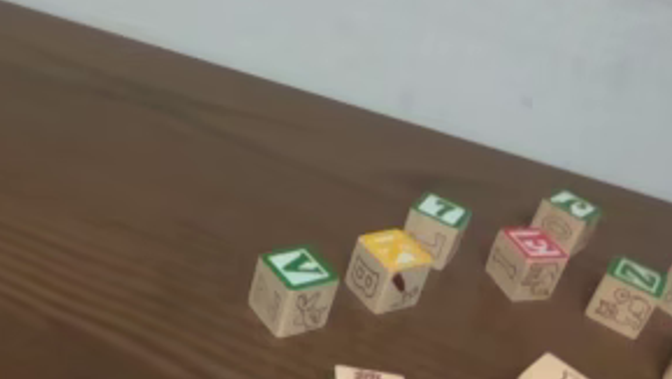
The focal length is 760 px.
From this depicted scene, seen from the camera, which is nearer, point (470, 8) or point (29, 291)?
point (29, 291)

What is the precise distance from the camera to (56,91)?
0.531 metres

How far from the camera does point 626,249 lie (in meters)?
0.532

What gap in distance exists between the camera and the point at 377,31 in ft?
1.998

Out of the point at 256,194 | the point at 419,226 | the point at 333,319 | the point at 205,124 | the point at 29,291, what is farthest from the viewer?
the point at 205,124

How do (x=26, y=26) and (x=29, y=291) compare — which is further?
(x=26, y=26)

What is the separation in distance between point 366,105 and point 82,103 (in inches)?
9.20

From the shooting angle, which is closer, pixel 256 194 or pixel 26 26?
pixel 256 194

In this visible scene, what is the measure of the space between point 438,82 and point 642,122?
154mm

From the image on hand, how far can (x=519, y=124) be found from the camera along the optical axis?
24.36 inches

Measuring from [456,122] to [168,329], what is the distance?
1.142 feet

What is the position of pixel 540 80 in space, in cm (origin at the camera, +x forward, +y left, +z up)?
(60.1, -15.3, 8.4)

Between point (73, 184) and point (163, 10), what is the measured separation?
253 mm

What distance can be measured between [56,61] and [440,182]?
309mm

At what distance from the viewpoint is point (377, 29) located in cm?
60.8

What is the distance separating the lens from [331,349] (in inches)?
14.55

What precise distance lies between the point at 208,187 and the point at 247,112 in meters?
0.120

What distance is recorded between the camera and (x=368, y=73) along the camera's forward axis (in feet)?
2.049

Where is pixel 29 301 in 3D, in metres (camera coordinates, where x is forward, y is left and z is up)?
(0.342, 0.145, -0.053)

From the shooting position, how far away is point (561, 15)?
577 mm

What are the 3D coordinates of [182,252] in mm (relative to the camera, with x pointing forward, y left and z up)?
(405, 84, -34)

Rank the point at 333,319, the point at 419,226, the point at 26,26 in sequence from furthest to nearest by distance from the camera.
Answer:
the point at 26,26
the point at 419,226
the point at 333,319

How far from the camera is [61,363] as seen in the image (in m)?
0.316
